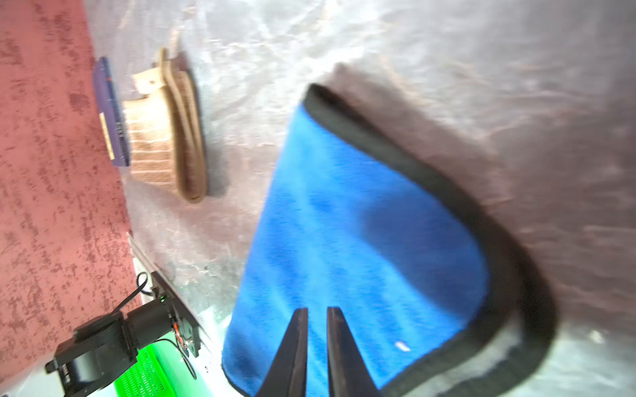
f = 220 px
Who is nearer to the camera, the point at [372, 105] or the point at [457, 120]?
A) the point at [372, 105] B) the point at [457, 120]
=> B
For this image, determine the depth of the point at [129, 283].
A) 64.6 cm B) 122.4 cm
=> A
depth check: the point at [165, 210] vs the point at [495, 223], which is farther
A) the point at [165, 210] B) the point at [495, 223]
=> A
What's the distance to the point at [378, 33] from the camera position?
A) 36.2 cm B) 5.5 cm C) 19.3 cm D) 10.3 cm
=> D
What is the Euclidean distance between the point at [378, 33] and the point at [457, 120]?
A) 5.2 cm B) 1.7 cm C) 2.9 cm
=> A
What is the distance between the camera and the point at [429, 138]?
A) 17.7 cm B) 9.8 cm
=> B
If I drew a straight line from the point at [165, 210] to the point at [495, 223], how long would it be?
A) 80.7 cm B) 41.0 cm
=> B
